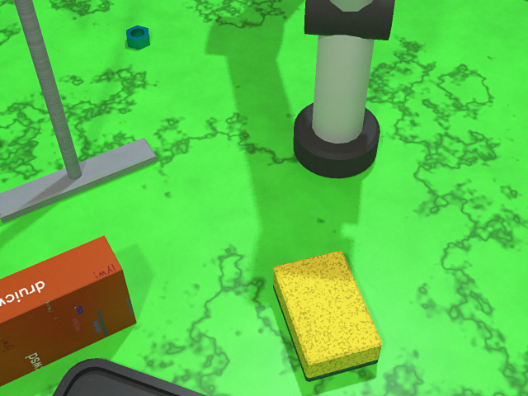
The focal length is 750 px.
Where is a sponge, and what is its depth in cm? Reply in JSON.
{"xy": [326, 316], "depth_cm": 60.9}
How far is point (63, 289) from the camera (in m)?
0.567
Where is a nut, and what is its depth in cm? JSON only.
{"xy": [138, 37], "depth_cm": 86.7}
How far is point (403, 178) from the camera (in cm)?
74.6
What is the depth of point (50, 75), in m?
0.632
